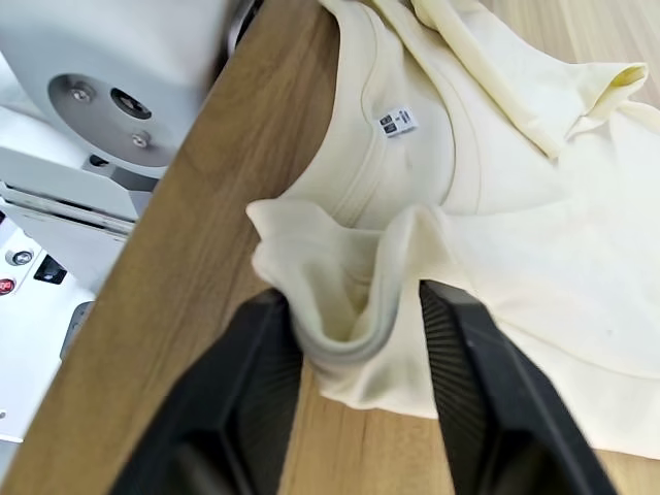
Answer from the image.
distance camera to the spot at 449,183: 6.0 inches
the spot at 400,242 depth: 3.9 inches
the spot at 416,208 depth: 4.5 inches
the spot at 361,404 observed depth: 3.6 inches
the spot at 607,145 z-depth: 8.7 inches
